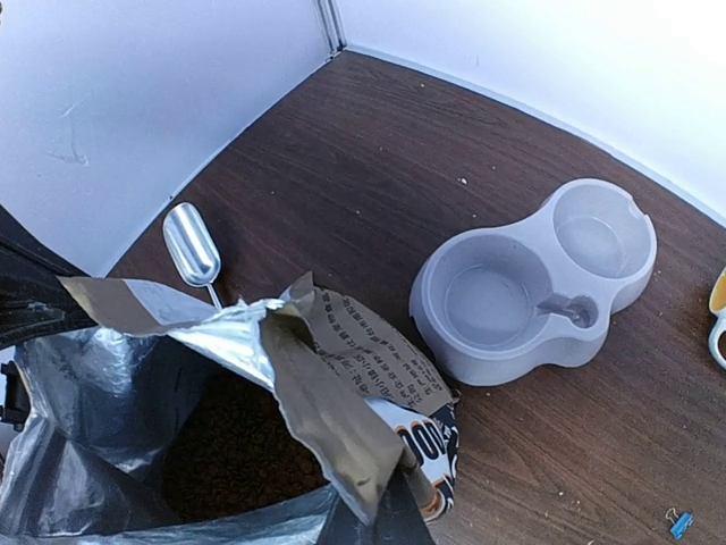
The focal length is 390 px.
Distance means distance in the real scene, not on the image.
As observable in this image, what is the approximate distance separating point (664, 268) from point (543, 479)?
0.955ft

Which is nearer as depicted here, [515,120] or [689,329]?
[689,329]

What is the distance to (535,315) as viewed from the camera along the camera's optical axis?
14.38 inches

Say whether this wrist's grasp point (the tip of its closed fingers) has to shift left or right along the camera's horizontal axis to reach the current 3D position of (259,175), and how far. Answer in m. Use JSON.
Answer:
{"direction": "left", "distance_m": 0.162}

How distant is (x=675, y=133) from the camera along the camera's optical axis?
38.2cm

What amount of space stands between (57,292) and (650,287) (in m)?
0.52

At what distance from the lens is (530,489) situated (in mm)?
307

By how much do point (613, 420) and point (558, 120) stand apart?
42.4 centimetres

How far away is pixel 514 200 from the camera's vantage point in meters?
0.45

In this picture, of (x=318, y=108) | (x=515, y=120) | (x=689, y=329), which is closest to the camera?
(x=689, y=329)

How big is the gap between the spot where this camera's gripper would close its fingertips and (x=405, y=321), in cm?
31.7

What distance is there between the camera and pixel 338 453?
0.245 feet

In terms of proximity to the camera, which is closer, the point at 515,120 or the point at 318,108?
the point at 515,120

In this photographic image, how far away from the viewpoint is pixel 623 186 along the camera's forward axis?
0.44 m

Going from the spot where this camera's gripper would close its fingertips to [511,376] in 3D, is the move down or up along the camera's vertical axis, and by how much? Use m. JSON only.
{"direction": "down", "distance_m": 0.049}

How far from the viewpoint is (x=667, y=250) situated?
15.26 inches

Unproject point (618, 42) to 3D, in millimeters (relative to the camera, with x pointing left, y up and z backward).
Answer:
(-314, 285, -354)

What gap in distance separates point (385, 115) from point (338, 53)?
22.5 cm

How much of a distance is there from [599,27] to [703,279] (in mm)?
345

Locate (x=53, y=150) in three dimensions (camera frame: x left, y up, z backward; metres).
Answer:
(0.430, 0.163, -0.386)

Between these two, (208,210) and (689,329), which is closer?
(689,329)

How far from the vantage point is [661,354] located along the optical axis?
33.6 centimetres

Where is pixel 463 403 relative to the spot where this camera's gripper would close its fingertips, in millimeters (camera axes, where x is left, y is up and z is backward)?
(-92, -78, -267)

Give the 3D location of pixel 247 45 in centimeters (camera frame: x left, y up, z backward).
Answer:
(20.8, 38.5, -56.5)

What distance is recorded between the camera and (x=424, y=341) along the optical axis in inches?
15.43

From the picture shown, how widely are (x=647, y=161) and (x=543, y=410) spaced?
1.302 ft

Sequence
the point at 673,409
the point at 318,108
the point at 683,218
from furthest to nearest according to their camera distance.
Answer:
the point at 318,108 → the point at 683,218 → the point at 673,409
